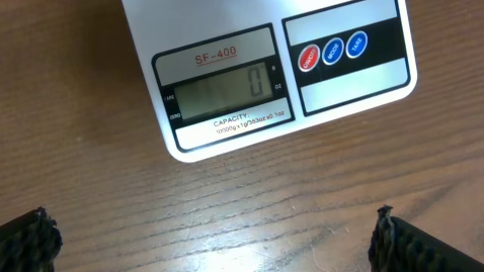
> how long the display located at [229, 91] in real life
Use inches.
2.0
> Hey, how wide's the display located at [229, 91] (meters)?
0.019
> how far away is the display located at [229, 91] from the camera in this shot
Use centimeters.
18.0
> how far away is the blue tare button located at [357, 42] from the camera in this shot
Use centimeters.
18.5
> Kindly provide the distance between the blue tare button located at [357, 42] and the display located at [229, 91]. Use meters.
0.078
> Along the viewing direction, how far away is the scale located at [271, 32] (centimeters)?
17.9
